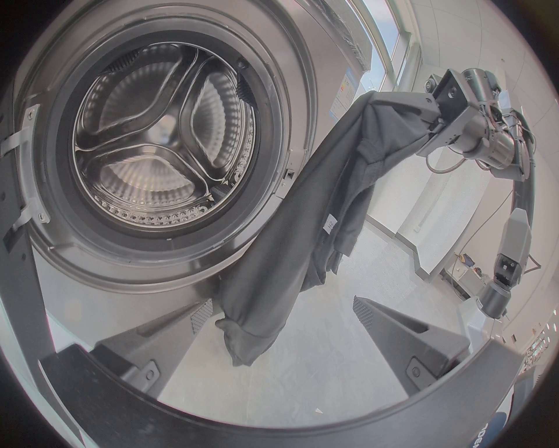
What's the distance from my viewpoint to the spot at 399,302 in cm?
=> 80.5 centimetres
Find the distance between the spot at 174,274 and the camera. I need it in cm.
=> 23.2 centimetres
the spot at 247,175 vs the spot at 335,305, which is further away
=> The spot at 335,305
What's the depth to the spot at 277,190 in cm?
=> 29.3 centimetres
